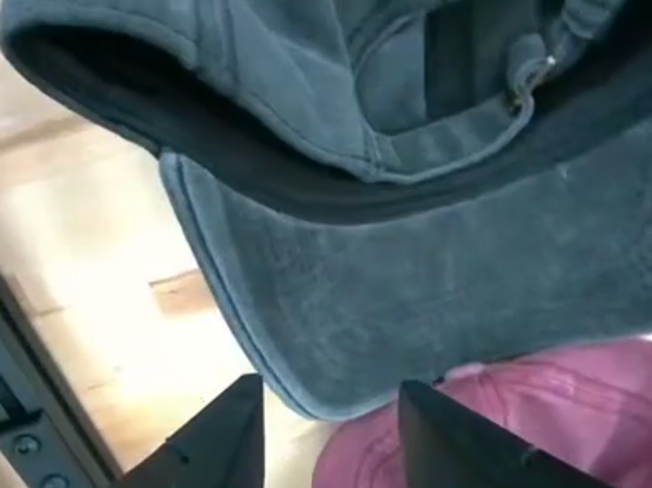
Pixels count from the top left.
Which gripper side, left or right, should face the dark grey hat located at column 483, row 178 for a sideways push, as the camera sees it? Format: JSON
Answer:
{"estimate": "right"}
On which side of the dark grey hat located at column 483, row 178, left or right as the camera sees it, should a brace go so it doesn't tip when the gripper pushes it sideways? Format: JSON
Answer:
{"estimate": "right"}
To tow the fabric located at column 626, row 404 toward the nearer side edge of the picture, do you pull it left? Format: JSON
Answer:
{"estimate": "no"}
